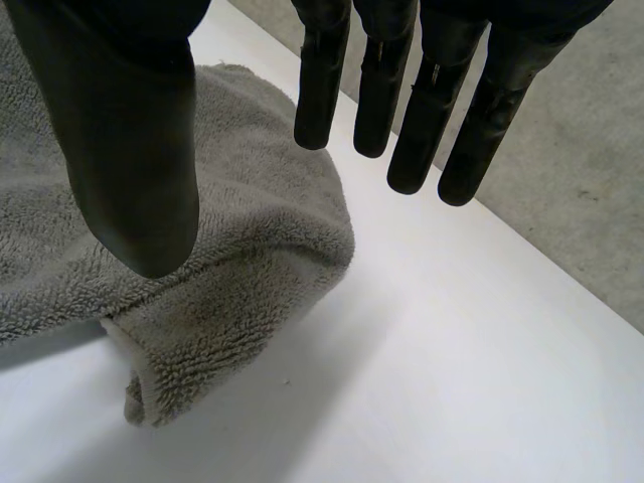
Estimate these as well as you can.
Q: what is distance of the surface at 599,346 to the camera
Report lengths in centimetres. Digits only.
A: 46.9
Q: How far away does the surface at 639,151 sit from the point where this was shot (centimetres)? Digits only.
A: 54.3
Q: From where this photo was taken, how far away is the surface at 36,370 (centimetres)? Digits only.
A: 16.1
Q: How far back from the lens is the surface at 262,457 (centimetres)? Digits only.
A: 18.0
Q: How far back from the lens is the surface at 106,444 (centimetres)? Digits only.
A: 15.5
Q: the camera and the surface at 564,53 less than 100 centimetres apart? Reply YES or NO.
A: YES
